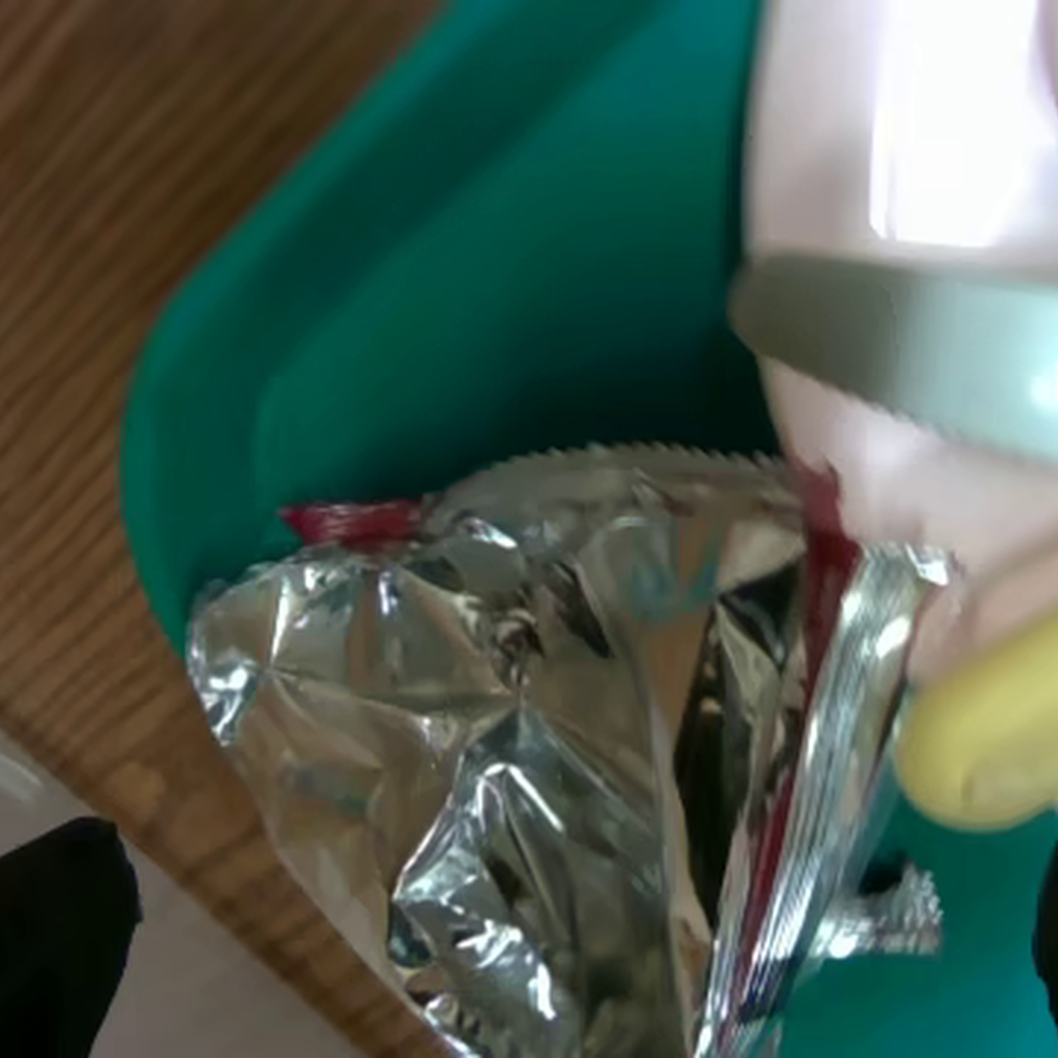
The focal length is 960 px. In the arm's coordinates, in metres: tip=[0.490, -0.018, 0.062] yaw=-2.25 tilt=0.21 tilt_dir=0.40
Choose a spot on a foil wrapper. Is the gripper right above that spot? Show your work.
Foil wrapper: at (548, 689)
Spot straight below the gripper: (621, 724)
Error right in the image ≈ -0.010 m
Error up in the image ≈ 0.002 m
Image right, in the arm's axes = (cos(yaw), sin(yaw)) = (cos(-2.25), sin(-2.25)) = (-0.628, -0.778)
Image up, in the arm's axes = (-sin(yaw), cos(yaw)) = (0.778, -0.628)
Move = error right × image right + error up × image up = -0.010 × (-0.628, -0.778) + 0.002 × (0.778, -0.628) = (0.008, 0.007) m
New position = tip + move = (0.490, -0.018) + (0.008, 0.007) = (0.498, -0.011) m
Length of the move = √(0.008² + 0.007²) = 0.011 m
Lined up (within 0.02 m)? 0.011 < 0.02, so yes
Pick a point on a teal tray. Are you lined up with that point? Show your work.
Teal tray: at (445, 318)
Spot straight below the gripper: (621, 724)
Error right in the image ≈ -0.032 m
Error up in the image ≈ 0.045 m
Image right, in the arm's axes = (cos(yaw), sin(yaw)) = (cos(-2.25), sin(-2.25)) = (-0.628, -0.778)
Image up, in the arm's axes = (-sin(yaw), cos(yaw)) = (0.778, -0.628)
Move = error right × image right + error up × image up = -0.032 × (-0.628, -0.778) + 0.045 × (0.778, -0.628) = (0.055, -0.003) m
New position = tip + move = (0.490, -0.018) + (0.055, -0.003) = (0.545, -0.021) m
Length of the move = √(0.055² + (-0.003)²) = 0.055 m
Lined up (within 0.02 m)? 0.055 ≥ 0.02, so no
